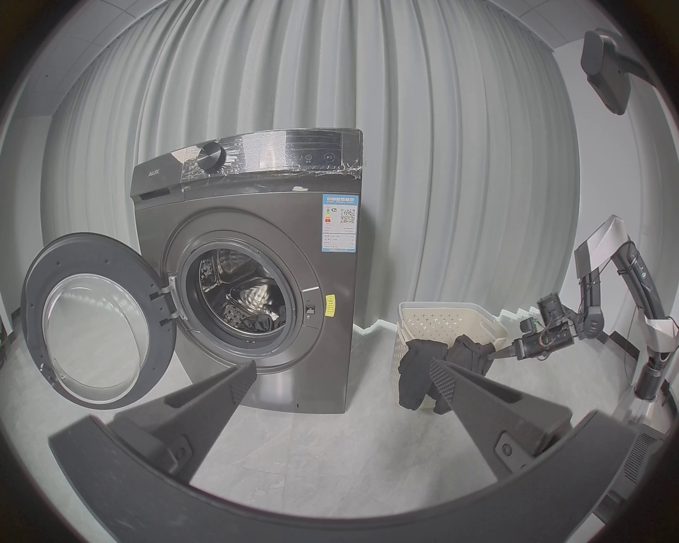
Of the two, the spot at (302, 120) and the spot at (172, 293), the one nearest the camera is the spot at (172, 293).
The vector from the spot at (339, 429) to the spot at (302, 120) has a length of 1.276m.
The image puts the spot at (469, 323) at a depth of 0.680m.
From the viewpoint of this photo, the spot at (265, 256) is 0.371m away.
